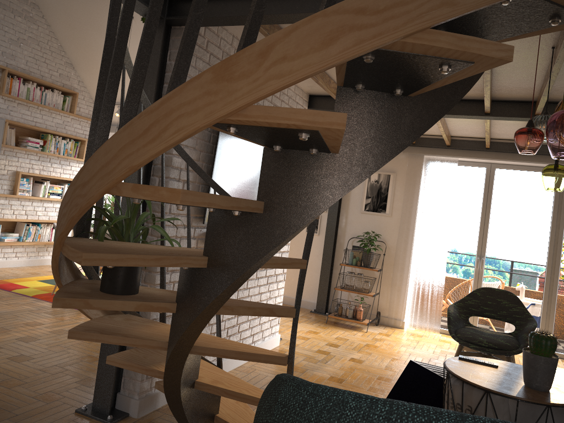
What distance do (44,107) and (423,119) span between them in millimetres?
6854

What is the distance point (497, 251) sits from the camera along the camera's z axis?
241 inches

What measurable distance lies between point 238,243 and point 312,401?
2.39 ft

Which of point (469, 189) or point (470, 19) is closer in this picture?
point (470, 19)

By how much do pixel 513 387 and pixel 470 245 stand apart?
13.4 ft

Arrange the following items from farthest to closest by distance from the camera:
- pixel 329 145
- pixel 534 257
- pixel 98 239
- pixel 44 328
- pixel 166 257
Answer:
pixel 534 257 → pixel 44 328 → pixel 98 239 → pixel 166 257 → pixel 329 145

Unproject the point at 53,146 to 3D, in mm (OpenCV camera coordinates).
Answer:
(-3514, -677, 7511)

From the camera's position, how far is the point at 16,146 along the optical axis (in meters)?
6.81

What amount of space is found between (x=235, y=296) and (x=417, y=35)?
3.04 m

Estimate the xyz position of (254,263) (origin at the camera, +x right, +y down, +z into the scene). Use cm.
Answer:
(-9, 25, 167)

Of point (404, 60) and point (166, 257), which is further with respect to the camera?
point (166, 257)

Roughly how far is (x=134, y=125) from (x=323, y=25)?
22.8 inches

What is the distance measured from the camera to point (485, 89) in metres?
3.56

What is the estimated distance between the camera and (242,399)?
2.32 m

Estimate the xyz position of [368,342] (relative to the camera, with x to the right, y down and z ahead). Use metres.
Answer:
(0.95, 1.66, 5.35)

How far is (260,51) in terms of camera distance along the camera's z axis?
46.7 inches

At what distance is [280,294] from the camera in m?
4.73

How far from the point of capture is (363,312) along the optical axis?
21.3 ft

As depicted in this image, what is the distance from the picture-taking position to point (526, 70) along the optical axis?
11.1 feet

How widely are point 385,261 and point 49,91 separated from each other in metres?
5.51

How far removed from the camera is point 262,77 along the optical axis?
3.87 feet

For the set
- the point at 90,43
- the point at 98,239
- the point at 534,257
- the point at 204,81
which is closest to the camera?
the point at 204,81

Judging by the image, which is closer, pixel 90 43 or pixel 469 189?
pixel 469 189
